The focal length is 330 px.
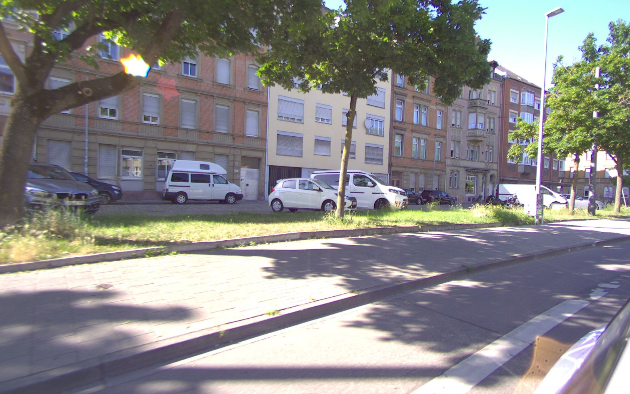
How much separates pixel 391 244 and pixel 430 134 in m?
31.9

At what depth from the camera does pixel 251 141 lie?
24847 mm

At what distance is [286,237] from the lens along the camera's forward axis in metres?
7.57

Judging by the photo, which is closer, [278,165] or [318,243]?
[318,243]

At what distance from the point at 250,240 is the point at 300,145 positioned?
20.9 metres

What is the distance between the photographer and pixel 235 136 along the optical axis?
79.3ft

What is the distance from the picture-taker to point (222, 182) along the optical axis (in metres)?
20.0

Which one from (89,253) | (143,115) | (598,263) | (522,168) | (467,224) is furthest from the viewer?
(522,168)

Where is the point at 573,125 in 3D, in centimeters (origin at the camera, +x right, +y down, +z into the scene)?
(1440, -356, 1784)

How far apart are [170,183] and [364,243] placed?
14301 millimetres

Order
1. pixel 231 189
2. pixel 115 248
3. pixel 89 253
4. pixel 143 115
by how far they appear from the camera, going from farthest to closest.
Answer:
pixel 143 115
pixel 231 189
pixel 115 248
pixel 89 253

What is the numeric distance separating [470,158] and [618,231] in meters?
29.4

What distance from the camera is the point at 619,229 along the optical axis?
12.8 meters

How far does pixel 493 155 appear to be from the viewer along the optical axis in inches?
1673

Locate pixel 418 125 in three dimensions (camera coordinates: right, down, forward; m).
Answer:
(11.59, -6.99, 35.20)

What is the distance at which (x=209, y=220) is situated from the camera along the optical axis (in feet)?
27.9

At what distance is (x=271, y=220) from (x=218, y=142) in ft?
51.5

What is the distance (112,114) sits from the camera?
20124 millimetres

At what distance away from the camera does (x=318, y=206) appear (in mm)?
13132

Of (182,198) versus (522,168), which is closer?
(182,198)

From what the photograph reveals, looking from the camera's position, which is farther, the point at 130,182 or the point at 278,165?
the point at 278,165

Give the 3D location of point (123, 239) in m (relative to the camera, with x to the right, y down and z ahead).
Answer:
(-3.42, 0.82, 5.96)

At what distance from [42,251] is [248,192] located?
20.4 metres
